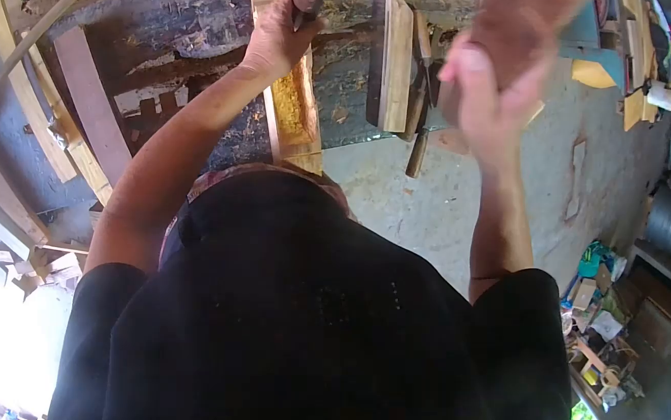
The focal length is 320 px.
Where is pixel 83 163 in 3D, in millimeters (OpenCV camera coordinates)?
(-484, -86, 461)

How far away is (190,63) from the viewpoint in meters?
0.618

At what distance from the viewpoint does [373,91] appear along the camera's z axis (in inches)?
23.01

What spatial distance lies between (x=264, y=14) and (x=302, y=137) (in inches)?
10.57

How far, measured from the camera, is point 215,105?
0.278 m

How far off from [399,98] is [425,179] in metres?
0.990

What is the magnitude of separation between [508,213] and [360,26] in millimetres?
482

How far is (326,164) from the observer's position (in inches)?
51.94

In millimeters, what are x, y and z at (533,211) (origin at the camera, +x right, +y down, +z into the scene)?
(1417, 32, 1925)

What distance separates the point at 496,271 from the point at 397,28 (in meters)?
0.453

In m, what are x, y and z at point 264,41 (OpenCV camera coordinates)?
(-0.070, -0.178, 0.292)

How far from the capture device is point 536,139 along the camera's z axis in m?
1.684

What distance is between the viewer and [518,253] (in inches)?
11.95

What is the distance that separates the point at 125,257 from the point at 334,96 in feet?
1.544

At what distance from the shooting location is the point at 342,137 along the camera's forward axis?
0.604 metres

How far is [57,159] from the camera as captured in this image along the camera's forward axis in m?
0.433

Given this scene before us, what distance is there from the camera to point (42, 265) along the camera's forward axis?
105.9 centimetres

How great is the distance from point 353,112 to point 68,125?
0.569 meters
